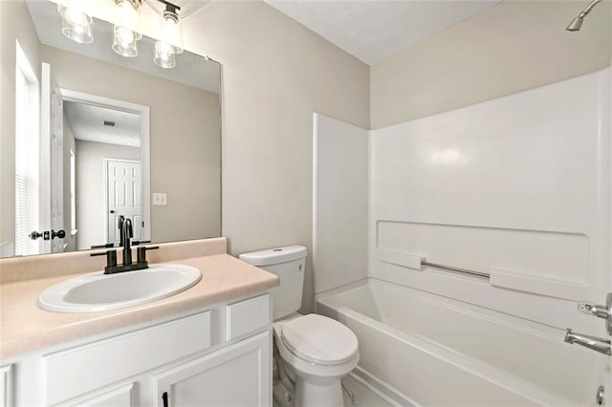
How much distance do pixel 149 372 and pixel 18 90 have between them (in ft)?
3.75

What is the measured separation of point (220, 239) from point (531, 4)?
2.34 meters

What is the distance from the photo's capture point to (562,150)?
4.65 ft

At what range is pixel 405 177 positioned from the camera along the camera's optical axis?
2.12 m

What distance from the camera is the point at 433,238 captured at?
1956 mm

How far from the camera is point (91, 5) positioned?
1107mm

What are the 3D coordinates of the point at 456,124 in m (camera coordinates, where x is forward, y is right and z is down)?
(1.83, 1.10, -0.57)

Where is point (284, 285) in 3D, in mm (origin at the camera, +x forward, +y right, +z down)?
(1564, -134, 510)

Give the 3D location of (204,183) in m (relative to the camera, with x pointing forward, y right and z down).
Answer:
(1.42, -0.58, -0.11)

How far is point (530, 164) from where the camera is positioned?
1520 millimetres

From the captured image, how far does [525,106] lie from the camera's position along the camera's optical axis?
1.54m

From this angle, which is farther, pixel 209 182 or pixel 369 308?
pixel 369 308

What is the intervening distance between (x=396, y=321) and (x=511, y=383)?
106 centimetres

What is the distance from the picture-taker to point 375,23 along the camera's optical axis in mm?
1819

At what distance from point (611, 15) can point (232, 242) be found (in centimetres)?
230

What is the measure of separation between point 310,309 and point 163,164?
1.41 metres

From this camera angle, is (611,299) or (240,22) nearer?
(611,299)

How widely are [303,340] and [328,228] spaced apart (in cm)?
89

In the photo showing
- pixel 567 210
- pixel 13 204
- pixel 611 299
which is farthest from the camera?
pixel 567 210

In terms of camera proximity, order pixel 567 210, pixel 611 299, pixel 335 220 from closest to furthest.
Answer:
pixel 611 299 → pixel 567 210 → pixel 335 220

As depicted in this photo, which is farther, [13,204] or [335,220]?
[335,220]

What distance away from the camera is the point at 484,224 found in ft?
5.52

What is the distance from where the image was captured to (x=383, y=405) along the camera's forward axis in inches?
58.1
